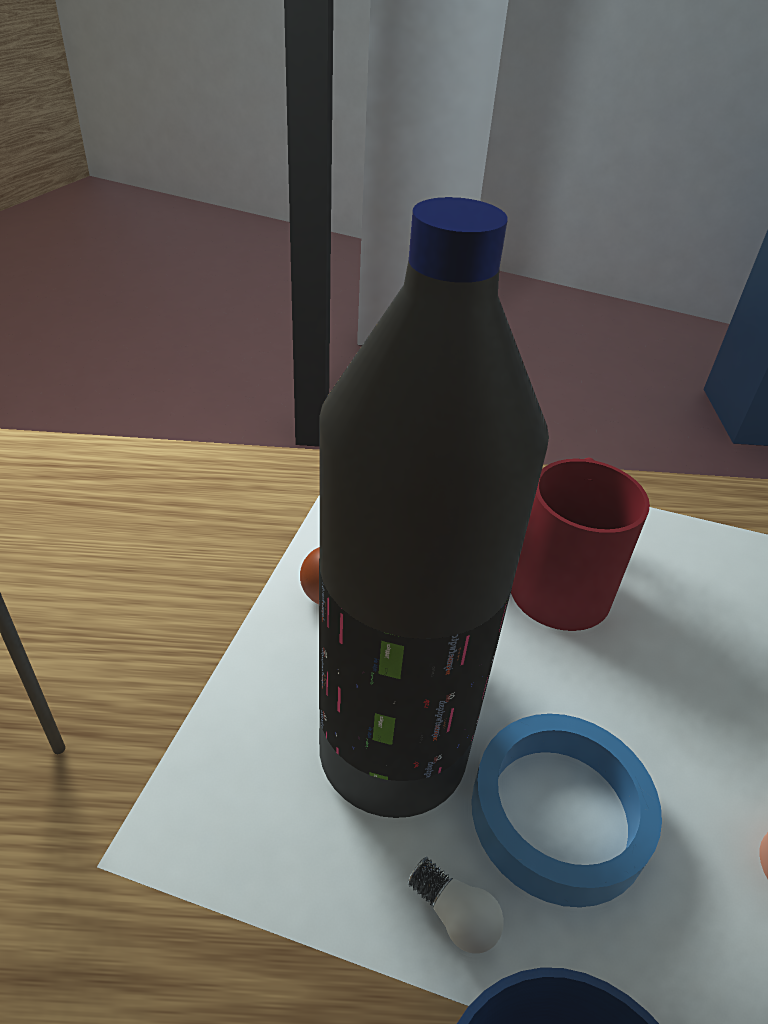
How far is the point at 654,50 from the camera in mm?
2336

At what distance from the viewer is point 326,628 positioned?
33.7 centimetres

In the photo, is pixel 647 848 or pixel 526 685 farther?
pixel 526 685

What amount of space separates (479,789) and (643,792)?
0.293ft

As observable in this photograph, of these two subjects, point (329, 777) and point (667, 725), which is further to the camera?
point (667, 725)

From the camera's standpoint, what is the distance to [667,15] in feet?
7.448

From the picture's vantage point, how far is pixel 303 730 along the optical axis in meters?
0.443

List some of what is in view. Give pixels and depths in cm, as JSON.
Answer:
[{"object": "bottle", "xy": [422, 518], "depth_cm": 25.9}]

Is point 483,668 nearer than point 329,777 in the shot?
Yes

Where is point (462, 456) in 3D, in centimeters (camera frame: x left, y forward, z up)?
(-2.6, 24.9, 1.9)

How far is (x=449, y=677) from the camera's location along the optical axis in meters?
0.325

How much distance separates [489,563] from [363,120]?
297.4cm

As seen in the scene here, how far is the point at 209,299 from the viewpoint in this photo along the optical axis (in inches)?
103.76

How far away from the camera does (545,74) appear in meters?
2.497

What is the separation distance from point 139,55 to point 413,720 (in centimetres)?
350.8

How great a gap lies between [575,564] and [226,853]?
0.868 ft

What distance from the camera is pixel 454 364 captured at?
242mm

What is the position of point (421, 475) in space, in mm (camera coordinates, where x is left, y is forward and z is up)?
(-13, 250, 12)
